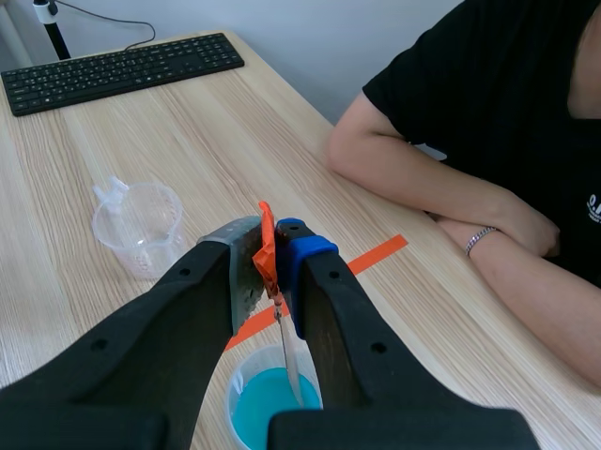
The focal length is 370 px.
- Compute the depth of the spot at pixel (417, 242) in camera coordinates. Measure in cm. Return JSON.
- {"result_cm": 52.1}
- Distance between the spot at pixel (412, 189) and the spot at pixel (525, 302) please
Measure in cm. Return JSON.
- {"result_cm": 20.0}
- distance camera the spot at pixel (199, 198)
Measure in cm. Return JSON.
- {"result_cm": 53.3}
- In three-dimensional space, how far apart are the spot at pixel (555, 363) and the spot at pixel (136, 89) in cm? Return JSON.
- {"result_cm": 77.2}
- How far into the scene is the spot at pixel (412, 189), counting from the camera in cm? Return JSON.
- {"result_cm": 51.8}
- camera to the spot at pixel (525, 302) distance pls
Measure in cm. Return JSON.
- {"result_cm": 44.5}
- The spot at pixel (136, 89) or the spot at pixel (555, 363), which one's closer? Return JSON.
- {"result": "spot at pixel (555, 363)"}
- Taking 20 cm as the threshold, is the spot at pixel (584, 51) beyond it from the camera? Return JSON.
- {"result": true}
